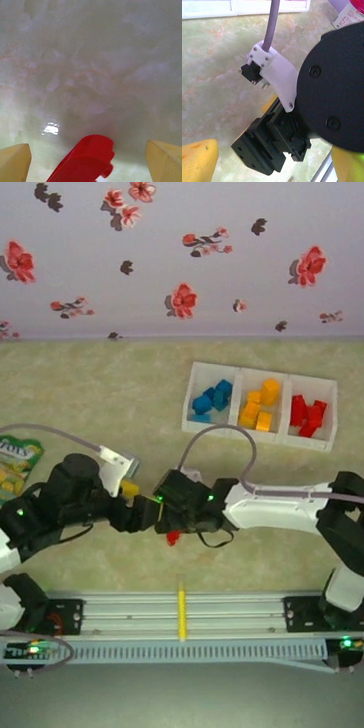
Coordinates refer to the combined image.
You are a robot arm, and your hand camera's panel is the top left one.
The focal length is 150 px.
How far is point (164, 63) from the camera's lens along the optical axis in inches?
3.89

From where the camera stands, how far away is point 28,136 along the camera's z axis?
0.126 meters

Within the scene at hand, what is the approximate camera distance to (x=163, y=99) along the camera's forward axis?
10.1 cm

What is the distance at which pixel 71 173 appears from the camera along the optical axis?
0.086m

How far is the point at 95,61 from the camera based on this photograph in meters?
0.108

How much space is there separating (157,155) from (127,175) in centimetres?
4.4

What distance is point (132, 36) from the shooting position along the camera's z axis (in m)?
0.101

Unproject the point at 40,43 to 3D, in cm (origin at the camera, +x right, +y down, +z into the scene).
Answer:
(-4.0, -3.8, 11.6)

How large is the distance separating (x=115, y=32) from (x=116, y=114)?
58 mm

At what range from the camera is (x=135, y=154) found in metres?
0.108

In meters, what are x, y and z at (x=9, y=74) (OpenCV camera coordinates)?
(-0.071, -0.015, 0.124)

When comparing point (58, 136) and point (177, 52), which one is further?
point (58, 136)

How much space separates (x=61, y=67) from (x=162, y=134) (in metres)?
0.087

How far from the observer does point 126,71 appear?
0.342 ft

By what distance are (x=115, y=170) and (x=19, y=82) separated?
4.14 inches
